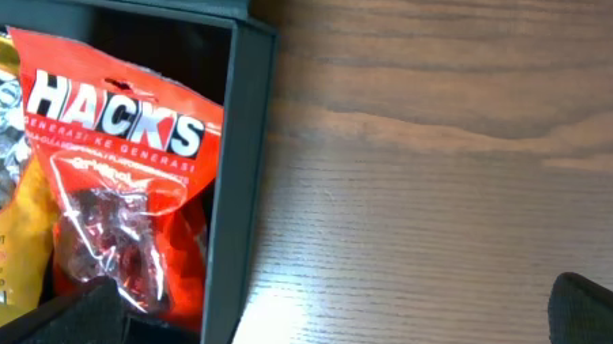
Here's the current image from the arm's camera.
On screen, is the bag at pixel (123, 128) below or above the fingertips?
above
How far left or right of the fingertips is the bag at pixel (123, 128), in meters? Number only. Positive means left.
0.100
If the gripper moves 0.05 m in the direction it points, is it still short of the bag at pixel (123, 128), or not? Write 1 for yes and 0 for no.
1
